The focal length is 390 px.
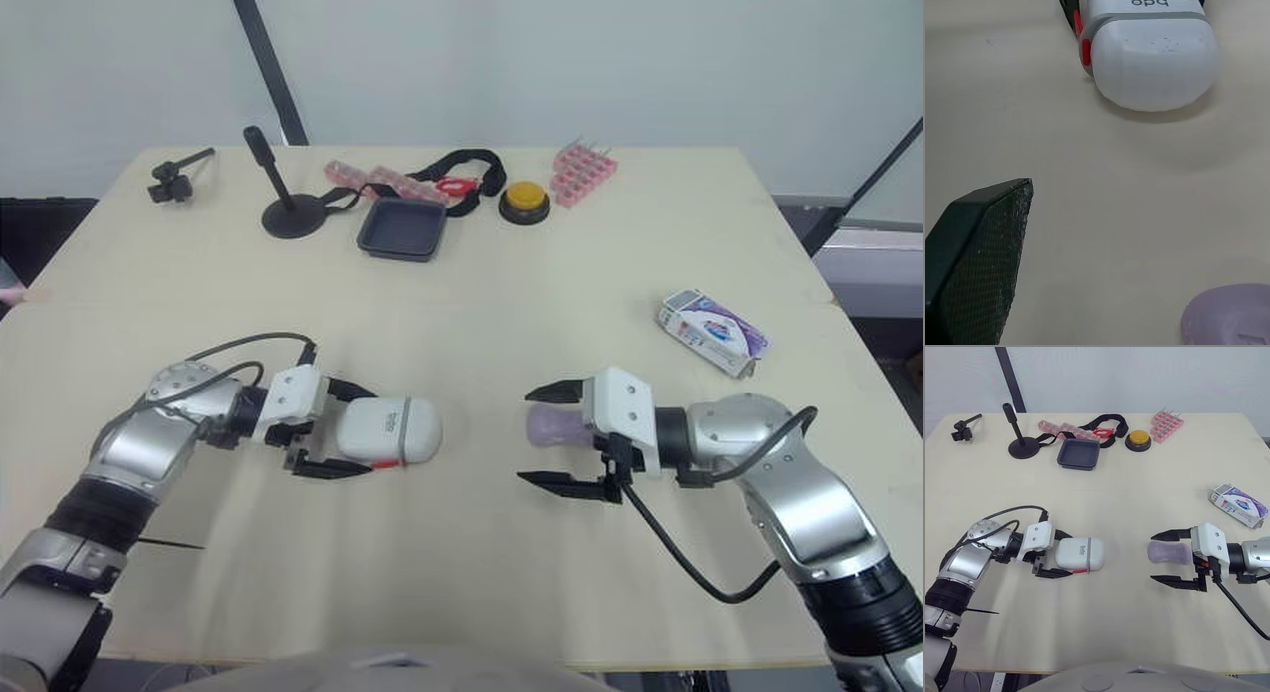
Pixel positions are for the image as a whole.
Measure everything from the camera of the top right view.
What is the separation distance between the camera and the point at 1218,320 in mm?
134

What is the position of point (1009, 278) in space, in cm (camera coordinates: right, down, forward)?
(-1.9, 2.3, 8.5)

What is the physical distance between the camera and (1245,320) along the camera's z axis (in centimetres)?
13.1

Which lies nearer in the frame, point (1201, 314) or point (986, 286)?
point (986, 286)

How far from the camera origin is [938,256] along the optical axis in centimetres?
6.4

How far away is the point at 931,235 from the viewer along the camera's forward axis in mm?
69

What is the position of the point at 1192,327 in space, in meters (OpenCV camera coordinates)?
(0.033, 0.054, 0.136)

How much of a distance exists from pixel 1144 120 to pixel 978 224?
159 millimetres

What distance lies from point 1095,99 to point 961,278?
177mm

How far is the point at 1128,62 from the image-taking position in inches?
7.57

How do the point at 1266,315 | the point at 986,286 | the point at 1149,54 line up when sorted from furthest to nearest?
the point at 1149,54 > the point at 1266,315 > the point at 986,286

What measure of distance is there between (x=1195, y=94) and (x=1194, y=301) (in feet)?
0.36

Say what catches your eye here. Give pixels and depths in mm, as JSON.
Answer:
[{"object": "soap bar", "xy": [1260, 342], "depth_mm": 125}]

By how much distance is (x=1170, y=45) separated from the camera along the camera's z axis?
0.19 meters

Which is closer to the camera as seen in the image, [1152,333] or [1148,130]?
[1152,333]

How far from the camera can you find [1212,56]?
197 millimetres

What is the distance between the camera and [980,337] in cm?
7.0
